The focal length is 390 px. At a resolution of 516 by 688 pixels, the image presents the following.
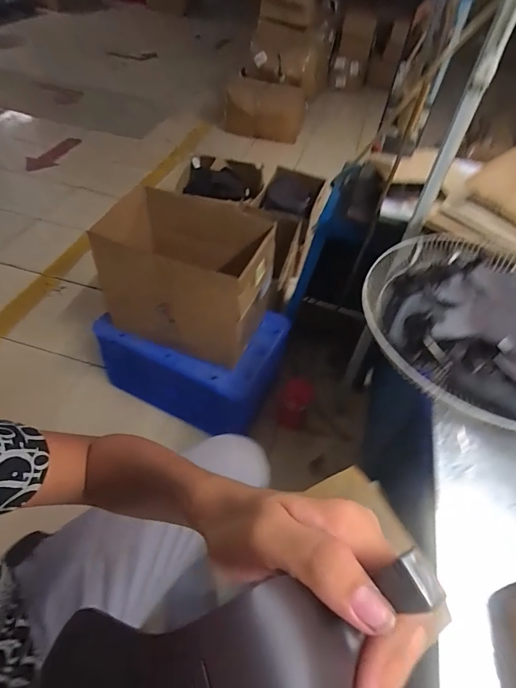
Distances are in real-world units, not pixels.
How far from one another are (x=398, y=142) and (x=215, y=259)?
645 millimetres

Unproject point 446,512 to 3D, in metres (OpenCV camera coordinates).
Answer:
(0.250, 0.223, 0.517)

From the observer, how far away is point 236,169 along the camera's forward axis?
2161 millimetres

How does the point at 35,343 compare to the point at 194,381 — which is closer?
the point at 194,381

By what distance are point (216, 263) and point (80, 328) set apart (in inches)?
25.72

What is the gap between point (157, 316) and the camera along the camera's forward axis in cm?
117.3

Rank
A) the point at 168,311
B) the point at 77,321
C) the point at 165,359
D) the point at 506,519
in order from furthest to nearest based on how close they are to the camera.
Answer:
the point at 77,321, the point at 165,359, the point at 168,311, the point at 506,519

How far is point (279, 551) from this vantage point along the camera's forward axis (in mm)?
164

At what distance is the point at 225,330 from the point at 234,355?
0.11 m

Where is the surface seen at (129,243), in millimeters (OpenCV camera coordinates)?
(-340, -267, 1036)

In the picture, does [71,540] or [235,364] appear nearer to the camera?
[71,540]

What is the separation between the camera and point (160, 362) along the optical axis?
49.19 inches

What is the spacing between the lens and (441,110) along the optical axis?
1.22 m

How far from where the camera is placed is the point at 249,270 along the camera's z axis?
972 mm

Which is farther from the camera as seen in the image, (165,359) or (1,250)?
(1,250)

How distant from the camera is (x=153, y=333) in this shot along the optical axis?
1.24 metres

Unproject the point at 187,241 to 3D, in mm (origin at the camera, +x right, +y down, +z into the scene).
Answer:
(-236, -342, 1295)

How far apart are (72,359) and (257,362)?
827 mm

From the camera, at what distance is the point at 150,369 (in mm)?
1261

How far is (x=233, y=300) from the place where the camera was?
3.358 feet

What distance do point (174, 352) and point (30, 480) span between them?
95.0 centimetres

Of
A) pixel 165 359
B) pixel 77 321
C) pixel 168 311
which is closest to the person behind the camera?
pixel 168 311

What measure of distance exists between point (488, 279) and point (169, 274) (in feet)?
2.38
